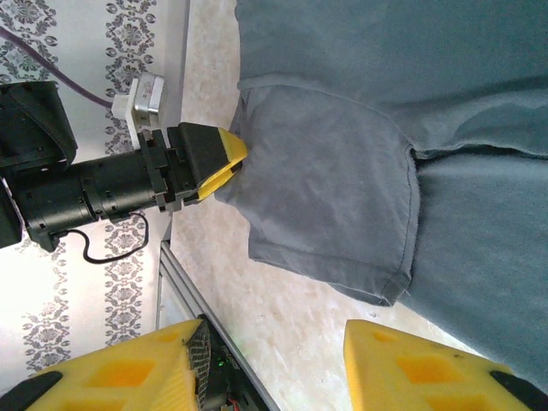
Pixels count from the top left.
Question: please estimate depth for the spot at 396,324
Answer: 23.3 centimeters

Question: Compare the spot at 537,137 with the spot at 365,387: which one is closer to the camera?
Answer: the spot at 365,387

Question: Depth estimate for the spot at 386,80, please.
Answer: 22.7 centimeters

